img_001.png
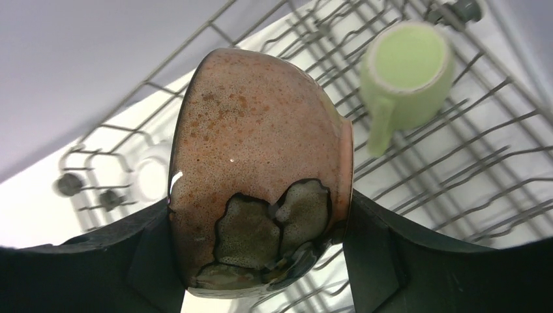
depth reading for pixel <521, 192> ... 27.0 cm.
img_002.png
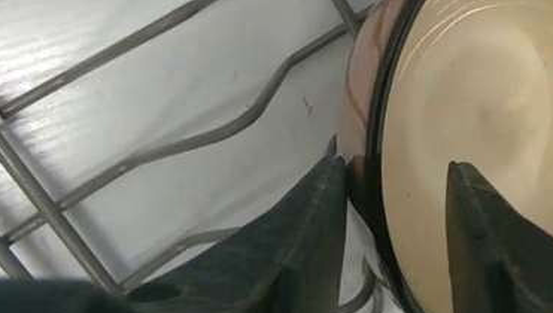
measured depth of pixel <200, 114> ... 19.9 cm.
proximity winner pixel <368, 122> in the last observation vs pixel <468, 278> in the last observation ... Pixel <468, 278> in the last observation.
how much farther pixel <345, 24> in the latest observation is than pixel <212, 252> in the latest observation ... 10.8 cm.
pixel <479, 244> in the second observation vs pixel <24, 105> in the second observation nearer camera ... Pixel <479, 244> in the second observation.
